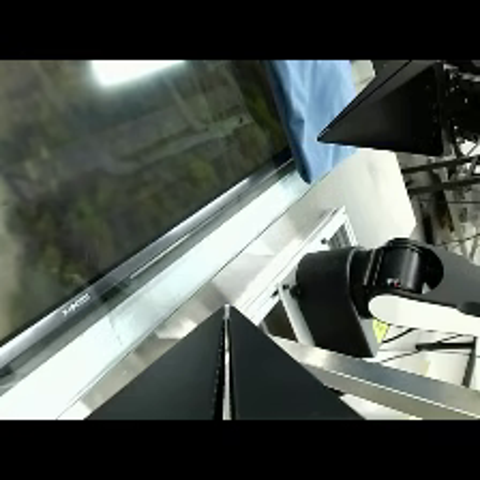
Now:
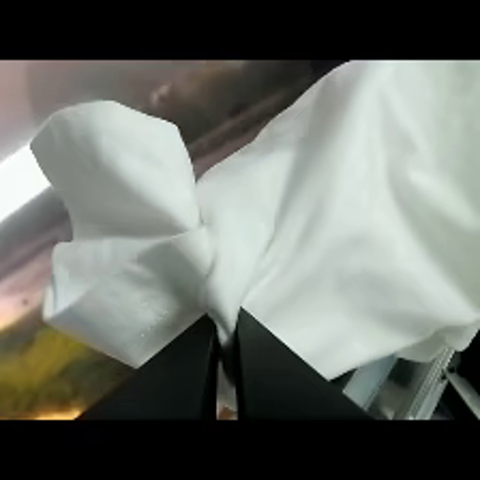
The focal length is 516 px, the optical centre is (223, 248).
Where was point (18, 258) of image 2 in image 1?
out of view
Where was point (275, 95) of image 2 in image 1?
out of view
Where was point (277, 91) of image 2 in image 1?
out of view
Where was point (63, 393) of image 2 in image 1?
out of view
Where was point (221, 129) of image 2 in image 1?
out of view
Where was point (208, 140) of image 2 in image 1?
out of view
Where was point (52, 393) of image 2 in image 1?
out of view
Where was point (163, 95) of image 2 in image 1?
out of view
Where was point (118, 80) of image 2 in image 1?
out of view
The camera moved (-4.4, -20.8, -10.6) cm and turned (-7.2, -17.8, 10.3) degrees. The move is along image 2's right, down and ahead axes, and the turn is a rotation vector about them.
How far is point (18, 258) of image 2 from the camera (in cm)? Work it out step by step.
Match in image 1: out of view, so can't triangulate
Depth: about 41.9 cm
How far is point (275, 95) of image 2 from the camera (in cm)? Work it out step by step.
Match in image 1: out of view, so can't triangulate
Depth: about 57.9 cm
